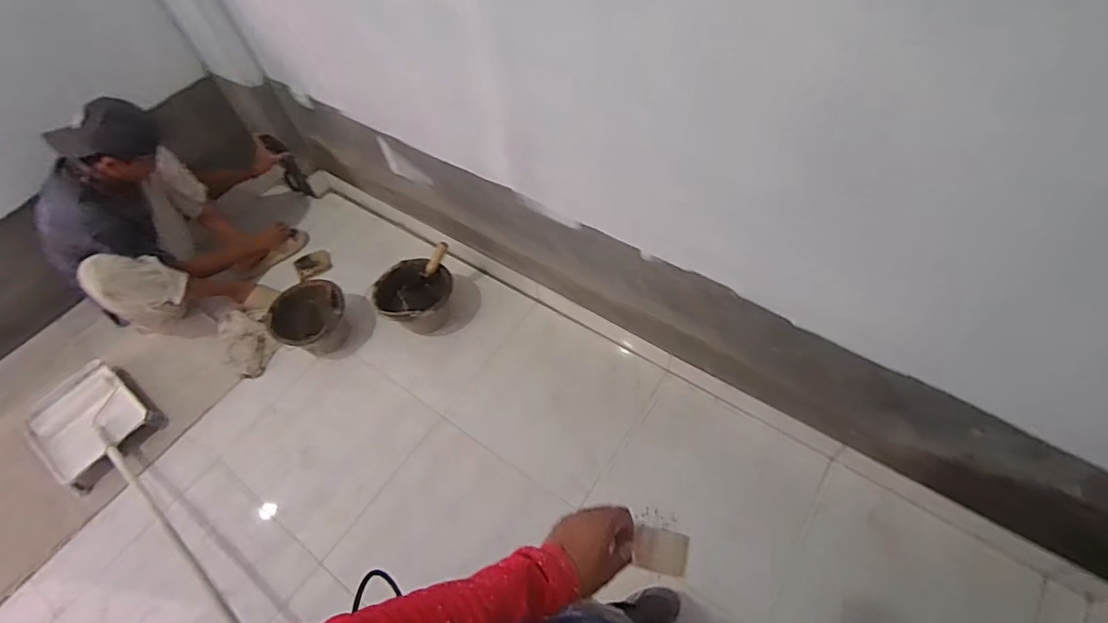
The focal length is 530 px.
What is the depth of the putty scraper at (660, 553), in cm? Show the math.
Edges: (632, 546), (688, 557)
Actual size: about 6.7 cm
Size in the image = sqrt((688 - 632)^2 + (557 - 546)^2) = 57 px
Distance from the camera = focal length * actual size / size in the image = 530 * 6.7 / 57 = 62.3 cm
